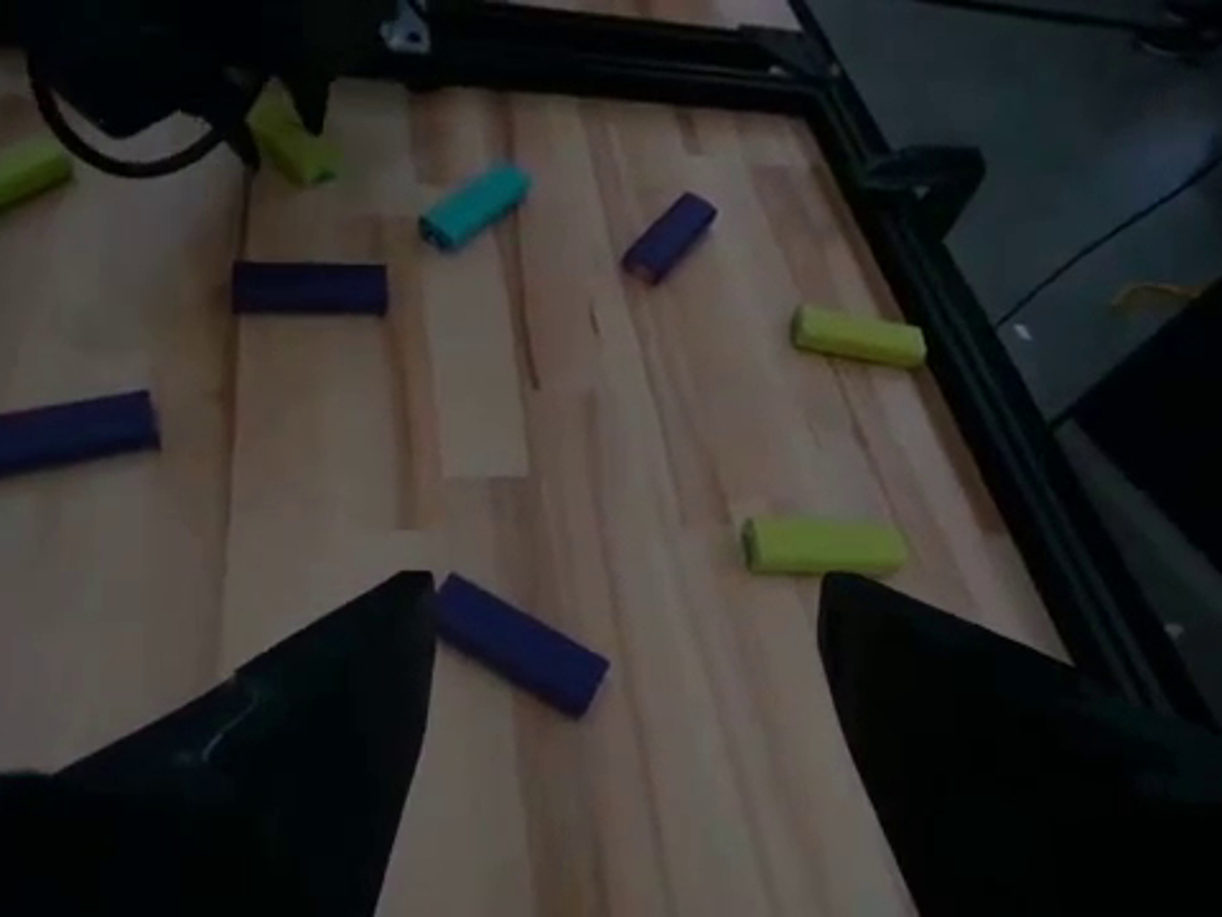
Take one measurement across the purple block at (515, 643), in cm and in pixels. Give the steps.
True span ≈ 2.7 cm
Edges: (498, 674), (532, 615)
Span in pixels = √((532 − 498)² + (674 − 615)²) = 68 px
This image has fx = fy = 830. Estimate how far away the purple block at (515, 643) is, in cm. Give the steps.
Distance = focal length × true span ÷ span in pixels = 830 × 2.7 ÷ 68 = 33.0 cm
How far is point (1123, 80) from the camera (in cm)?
268.4
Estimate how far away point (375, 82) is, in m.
0.535
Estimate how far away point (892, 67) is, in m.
2.437
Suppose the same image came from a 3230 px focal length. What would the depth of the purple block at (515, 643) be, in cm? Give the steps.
Distance = focal length × true span ÷ span in pixels = 3230 × 2.7 ÷ 68 = 128.2 cm
